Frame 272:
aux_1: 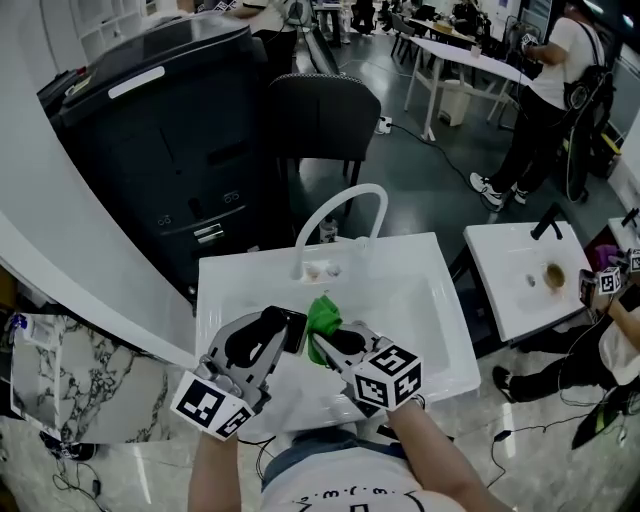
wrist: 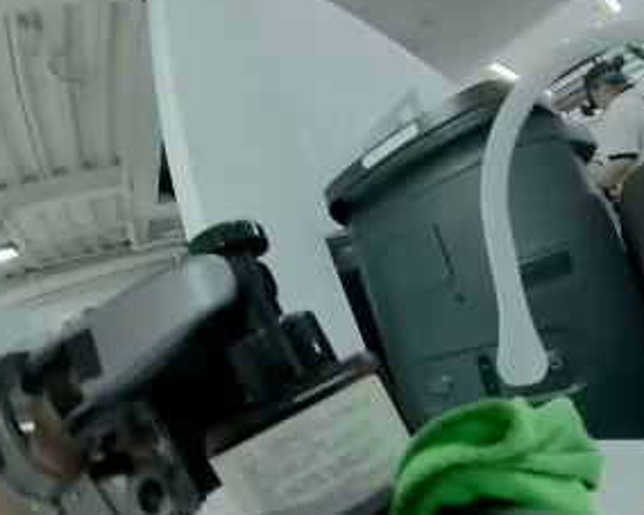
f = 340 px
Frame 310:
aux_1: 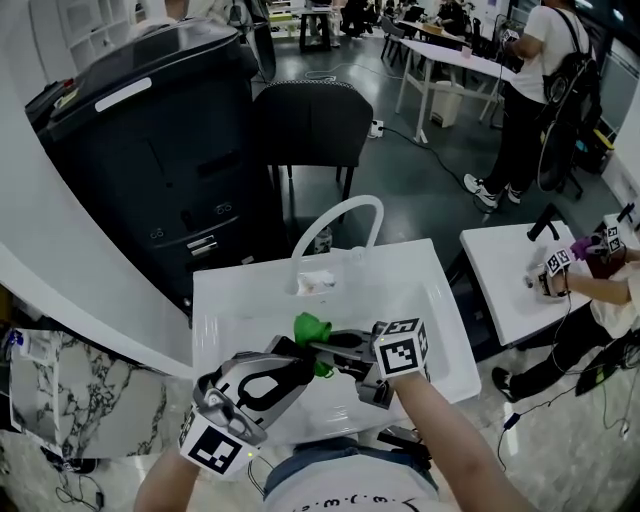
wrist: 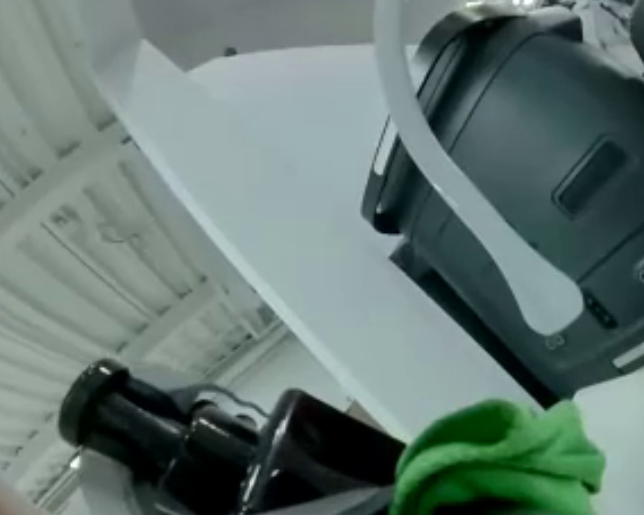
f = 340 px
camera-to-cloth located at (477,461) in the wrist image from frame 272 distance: 7.0 cm
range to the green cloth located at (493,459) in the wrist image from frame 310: 7.2 cm
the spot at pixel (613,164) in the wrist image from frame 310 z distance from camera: 35.8 cm
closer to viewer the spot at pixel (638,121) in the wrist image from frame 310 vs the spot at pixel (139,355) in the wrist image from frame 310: the spot at pixel (638,121) in the wrist image from frame 310
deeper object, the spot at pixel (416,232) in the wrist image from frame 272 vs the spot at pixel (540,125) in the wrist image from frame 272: the spot at pixel (416,232) in the wrist image from frame 272
